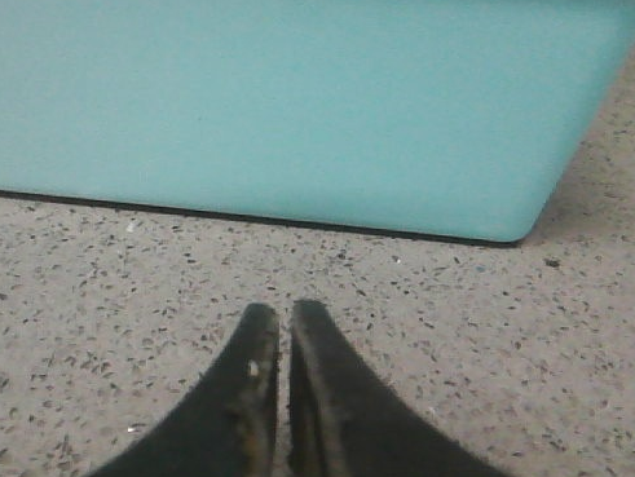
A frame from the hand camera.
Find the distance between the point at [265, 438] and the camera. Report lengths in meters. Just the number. 0.069
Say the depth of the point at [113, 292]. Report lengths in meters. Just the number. 0.188
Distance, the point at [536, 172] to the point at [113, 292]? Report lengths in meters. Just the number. 0.134
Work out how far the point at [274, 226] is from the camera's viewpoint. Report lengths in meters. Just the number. 0.221
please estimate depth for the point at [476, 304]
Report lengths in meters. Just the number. 0.205
